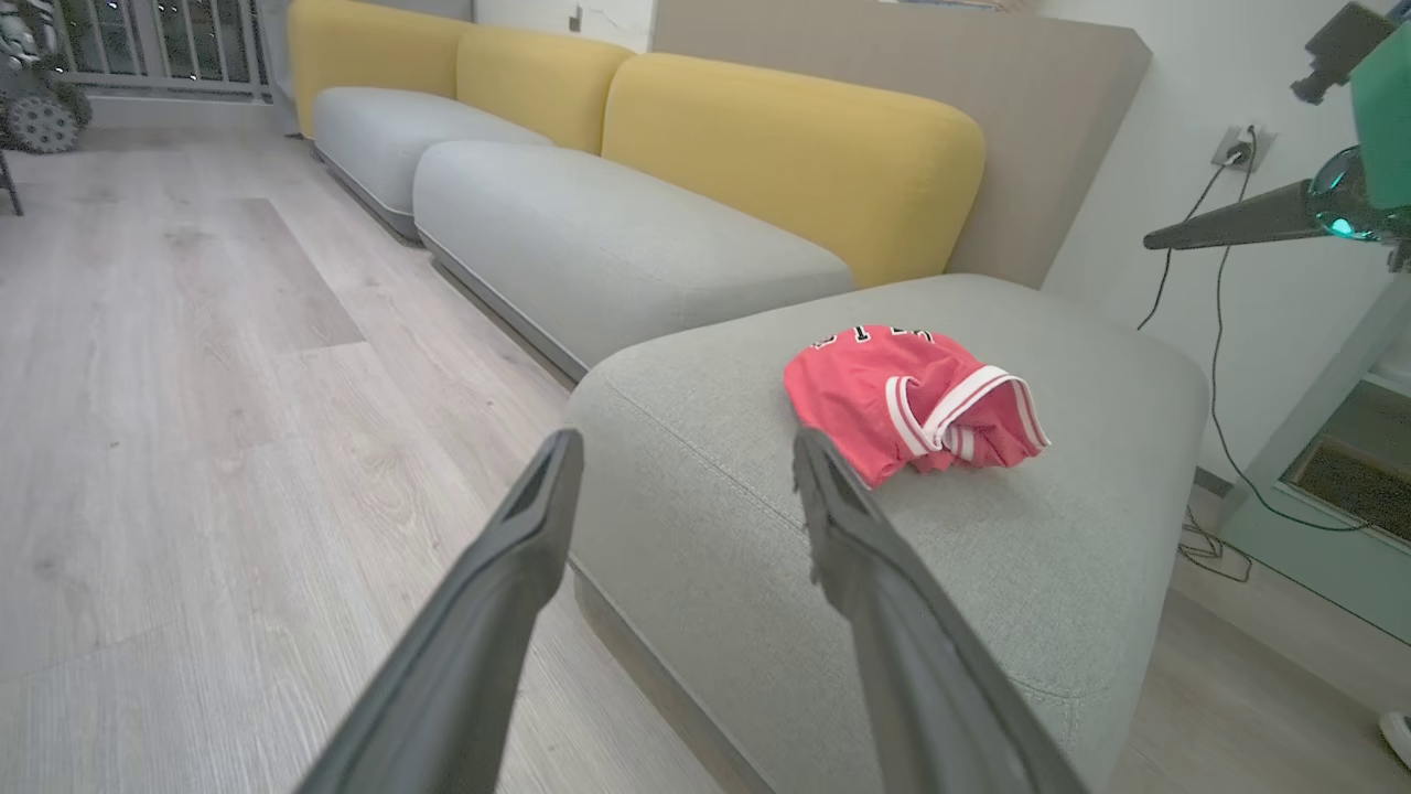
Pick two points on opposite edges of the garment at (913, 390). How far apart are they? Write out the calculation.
Real size ≈ 12.4 cm
Edge pixels: (904, 329), (925, 471)
Size in pixels = √((925 − 904)² + (471 − 329)²) = 144 px
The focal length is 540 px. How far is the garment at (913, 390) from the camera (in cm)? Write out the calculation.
Depth = focal length × real size / size in pixels = 540 × 12.4 / 144 = 46.5 cm
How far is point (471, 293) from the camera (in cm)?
147.9
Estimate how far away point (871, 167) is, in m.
1.150
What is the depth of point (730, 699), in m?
0.466
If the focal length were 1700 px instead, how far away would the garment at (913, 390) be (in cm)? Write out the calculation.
Depth = focal length × real size / size in pixels = 1700 × 12.4 / 144 = 146.4 cm
